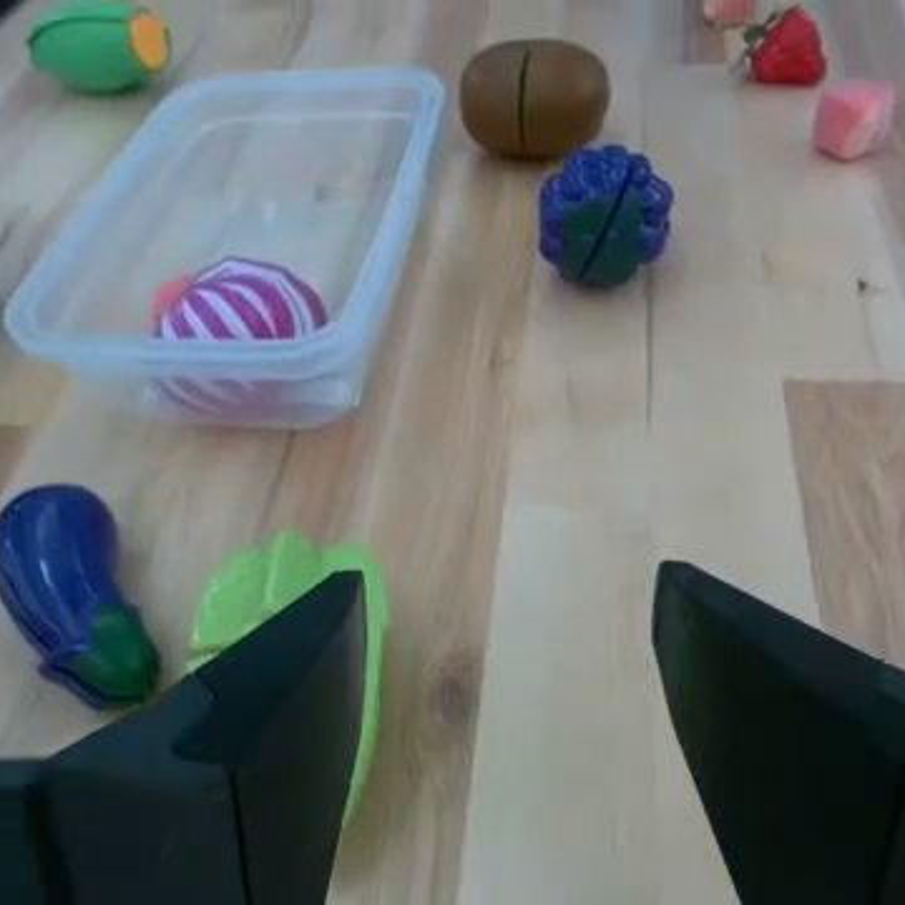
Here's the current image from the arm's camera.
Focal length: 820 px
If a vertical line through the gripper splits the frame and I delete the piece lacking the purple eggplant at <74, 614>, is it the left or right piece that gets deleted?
right
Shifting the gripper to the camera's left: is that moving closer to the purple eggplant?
yes
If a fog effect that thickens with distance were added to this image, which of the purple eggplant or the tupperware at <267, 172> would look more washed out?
the tupperware
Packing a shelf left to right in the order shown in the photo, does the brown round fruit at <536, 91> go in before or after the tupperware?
after
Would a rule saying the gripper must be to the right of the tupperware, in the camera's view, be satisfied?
yes
